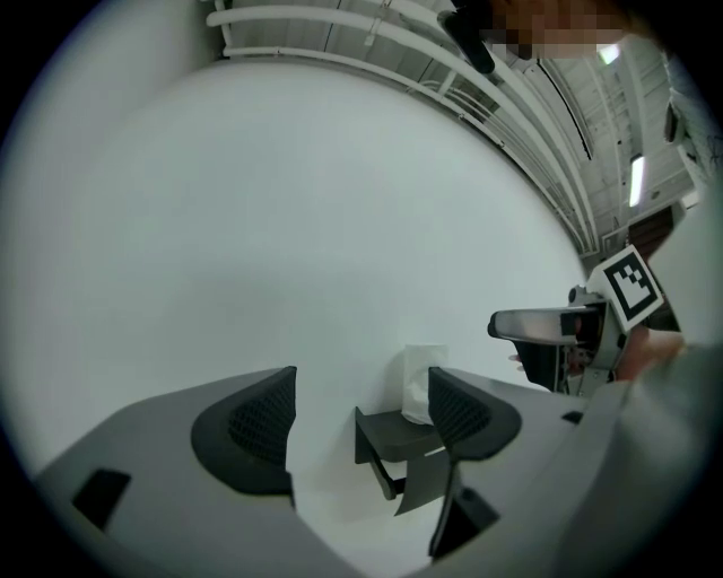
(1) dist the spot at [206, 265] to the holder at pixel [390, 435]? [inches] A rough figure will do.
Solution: 12 inches
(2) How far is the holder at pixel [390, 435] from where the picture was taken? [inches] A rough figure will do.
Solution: 6 inches
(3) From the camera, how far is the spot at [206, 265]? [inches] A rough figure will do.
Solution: 7 inches
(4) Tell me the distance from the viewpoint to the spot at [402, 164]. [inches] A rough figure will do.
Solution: 15 inches
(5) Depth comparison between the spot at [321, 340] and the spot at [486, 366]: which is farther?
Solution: The spot at [486, 366]
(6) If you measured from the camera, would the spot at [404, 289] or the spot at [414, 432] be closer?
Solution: The spot at [414, 432]
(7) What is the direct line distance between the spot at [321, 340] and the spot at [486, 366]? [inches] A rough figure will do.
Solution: 14 inches
